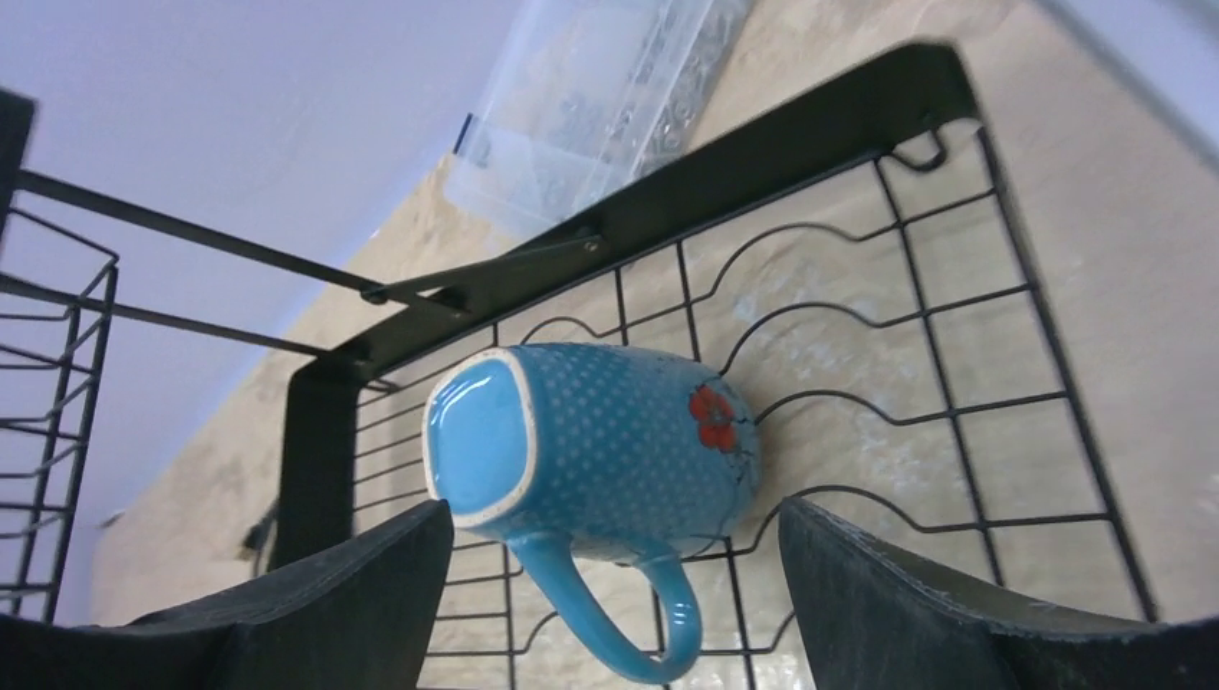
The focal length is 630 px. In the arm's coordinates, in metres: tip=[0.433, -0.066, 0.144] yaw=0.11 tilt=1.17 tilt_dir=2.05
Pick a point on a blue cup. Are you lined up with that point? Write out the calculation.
Blue cup: pixel (590, 439)
Where the gripper would land if lowered vertically: (806, 518)
Offset right in the picture ≈ -0.016 m
Offset up in the picture ≈ 0.019 m
Picture right, in the arm's axes = (cos(yaw), sin(yaw)) = (cos(0.11), sin(0.11)) = (0.994, 0.110)
Picture up, in the arm's axes = (-sin(yaw), cos(yaw)) = (-0.110, 0.994)
Move = offset right × picture right + offset up × picture up = -0.016 × (0.994, 0.110) + 0.019 × (-0.110, 0.994) = (-0.018, 0.017) m
New position = tip + move = (0.433, -0.066) + (-0.018, 0.017) = (0.415, -0.049) m
Length of the move = √((-0.018)² + 0.017²) = 0.025 m
Lined up (within 0.02 m)? 0.025 ≥ 0.02, so no
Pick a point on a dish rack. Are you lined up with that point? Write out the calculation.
Dish rack: pixel (848, 130)
Where the gripper would land if lowered vertically: (806, 518)
Offset right in the picture ≈ 0.040 m
Offset up in the picture ≈ 0.133 m
Picture right, in the arm's axes = (cos(yaw), sin(yaw)) = (cos(0.11), sin(0.11)) = (0.994, 0.110)
Picture up, in the arm's axes = (-sin(yaw), cos(yaw)) = (-0.110, 0.994)
Move = offset right × picture right + offset up × picture up = 0.040 × (0.994, 0.110) + 0.133 × (-0.110, 0.994) = (0.025, 0.137) m
New position = tip + move = (0.433, -0.066) + (0.025, 0.137) = (0.458, 0.071) m
Length of the move = √(0.025² + 0.137²) = 0.139 m
Lined up (within 0.02 m)? 0.139 ≥ 0.02, so no
